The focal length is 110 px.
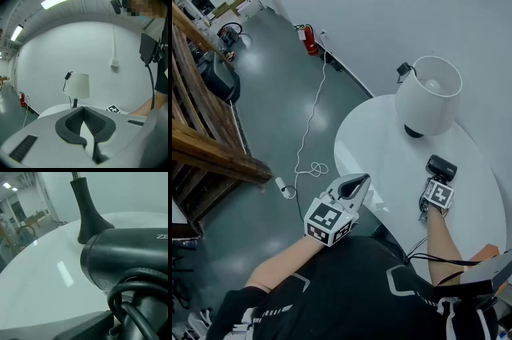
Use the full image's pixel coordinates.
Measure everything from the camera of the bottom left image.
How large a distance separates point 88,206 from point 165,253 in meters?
0.224

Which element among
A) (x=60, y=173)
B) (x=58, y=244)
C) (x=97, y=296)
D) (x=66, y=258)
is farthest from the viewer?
(x=60, y=173)

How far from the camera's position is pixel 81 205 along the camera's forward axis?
258 millimetres

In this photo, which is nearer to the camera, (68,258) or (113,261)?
(113,261)

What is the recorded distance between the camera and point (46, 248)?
0.382 m

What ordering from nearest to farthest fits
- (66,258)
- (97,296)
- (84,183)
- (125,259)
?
(125,259) → (97,296) → (84,183) → (66,258)

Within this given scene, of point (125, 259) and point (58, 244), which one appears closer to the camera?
point (125, 259)

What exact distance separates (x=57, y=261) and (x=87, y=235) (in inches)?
3.66

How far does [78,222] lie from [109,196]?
19.7cm

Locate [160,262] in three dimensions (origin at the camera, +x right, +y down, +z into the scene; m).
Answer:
(0.057, 0.006, 0.072)

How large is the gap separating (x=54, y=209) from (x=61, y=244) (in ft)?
7.535

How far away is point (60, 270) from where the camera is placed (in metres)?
0.254

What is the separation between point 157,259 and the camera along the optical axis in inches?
2.90

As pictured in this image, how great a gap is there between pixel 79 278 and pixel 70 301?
41mm

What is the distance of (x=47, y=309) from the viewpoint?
7.60 inches

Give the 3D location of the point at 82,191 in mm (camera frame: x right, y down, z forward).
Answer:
(-13, -135, 237)

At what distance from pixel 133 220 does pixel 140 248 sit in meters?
0.231

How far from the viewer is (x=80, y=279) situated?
0.203 meters

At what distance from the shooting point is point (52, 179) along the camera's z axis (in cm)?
152.8

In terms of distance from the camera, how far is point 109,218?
0.348 m

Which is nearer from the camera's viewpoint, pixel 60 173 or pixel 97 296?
pixel 97 296

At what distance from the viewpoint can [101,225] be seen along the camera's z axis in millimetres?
273

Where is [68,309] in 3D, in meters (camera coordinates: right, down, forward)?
(-0.027, 0.078, 0.170)
